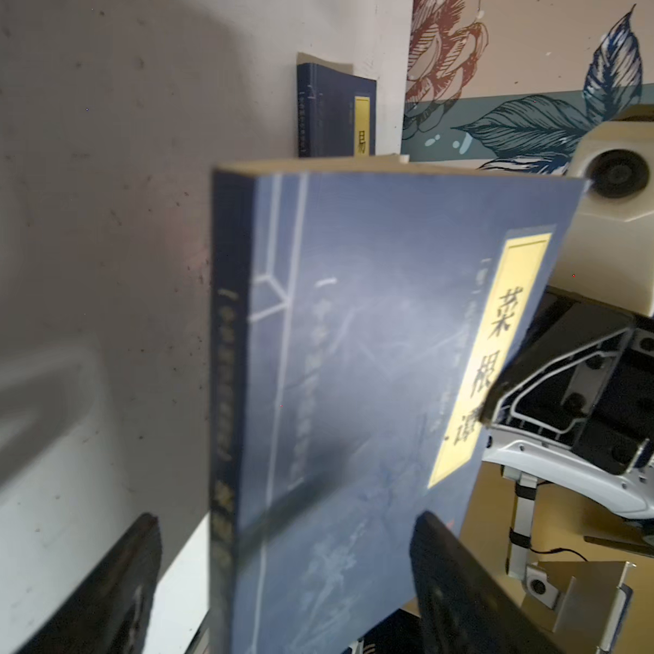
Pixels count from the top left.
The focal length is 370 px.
gripper-closest of the yellow label at (x=525, y=250) and the book at (x=383, y=264): the book
